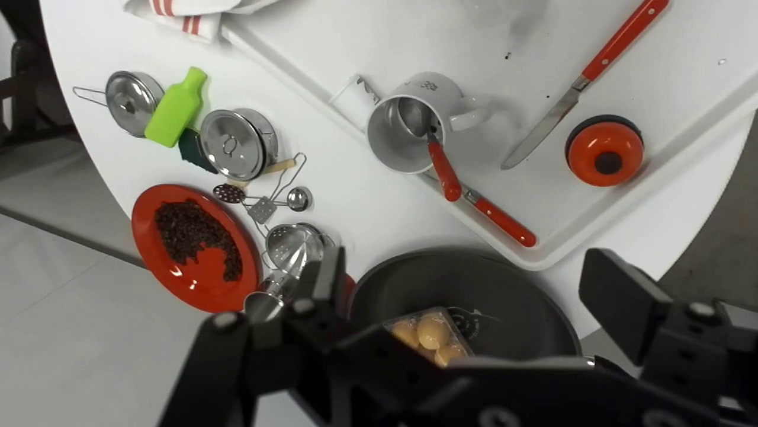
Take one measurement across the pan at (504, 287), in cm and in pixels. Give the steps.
Physical size ≈ 26.4 cm
Edge pixels: (363, 275), (569, 323)
Apparent size = √((569 - 363)² + (323 - 275)²) = 212 px
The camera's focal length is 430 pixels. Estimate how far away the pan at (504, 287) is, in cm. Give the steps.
Depth = focal length · physical size / apparent size = 430 · 26.4 / 212 = 53.5 cm
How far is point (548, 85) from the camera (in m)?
0.448
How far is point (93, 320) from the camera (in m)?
0.987
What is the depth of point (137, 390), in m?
0.886
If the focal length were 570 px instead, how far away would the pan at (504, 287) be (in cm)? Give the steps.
Depth = focal length · physical size / apparent size = 570 · 26.4 / 212 = 71.0 cm
